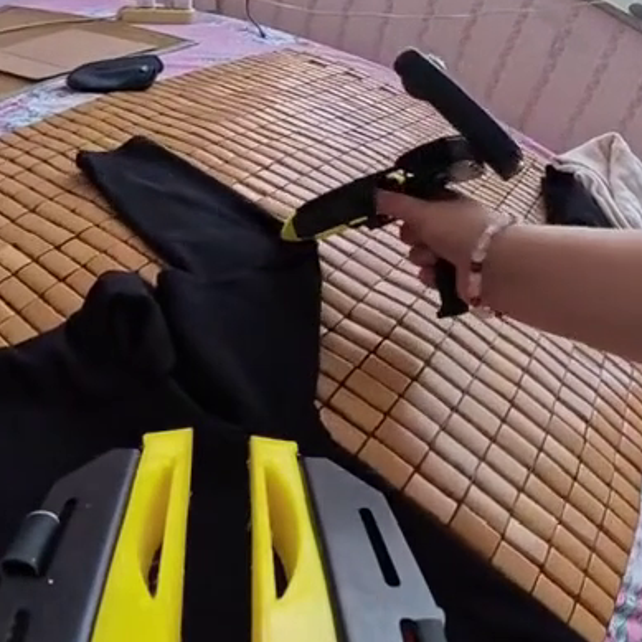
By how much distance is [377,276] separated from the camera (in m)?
0.458

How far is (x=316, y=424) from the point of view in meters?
0.320

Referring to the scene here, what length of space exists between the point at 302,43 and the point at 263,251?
0.881m

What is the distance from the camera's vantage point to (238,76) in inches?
31.43

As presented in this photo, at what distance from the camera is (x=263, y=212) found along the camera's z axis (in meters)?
0.479

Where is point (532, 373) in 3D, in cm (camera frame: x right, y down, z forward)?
(20.2, 4.2, 42.7)

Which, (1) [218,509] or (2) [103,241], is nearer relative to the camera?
(1) [218,509]

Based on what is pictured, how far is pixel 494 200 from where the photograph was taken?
665mm

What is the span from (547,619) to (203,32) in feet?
4.079

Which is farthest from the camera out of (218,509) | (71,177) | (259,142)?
(259,142)

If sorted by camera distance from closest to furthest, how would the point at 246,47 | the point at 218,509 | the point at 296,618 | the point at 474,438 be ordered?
the point at 296,618 < the point at 218,509 < the point at 474,438 < the point at 246,47

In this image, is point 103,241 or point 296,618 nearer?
point 296,618

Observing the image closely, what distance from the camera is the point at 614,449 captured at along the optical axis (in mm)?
397

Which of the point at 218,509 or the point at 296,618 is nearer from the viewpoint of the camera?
the point at 296,618

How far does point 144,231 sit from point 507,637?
0.444 metres

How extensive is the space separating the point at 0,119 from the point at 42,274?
15.54 inches

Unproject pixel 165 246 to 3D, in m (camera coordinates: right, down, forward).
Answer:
(-0.138, -0.072, 0.413)

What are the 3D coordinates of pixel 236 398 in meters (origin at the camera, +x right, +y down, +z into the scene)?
(-0.054, 0.050, 0.296)

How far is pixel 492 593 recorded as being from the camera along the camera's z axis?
26.6cm

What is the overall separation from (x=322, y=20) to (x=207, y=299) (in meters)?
1.660

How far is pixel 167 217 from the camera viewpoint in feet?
1.466

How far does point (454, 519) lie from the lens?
0.301m

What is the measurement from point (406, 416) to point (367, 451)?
0.161ft
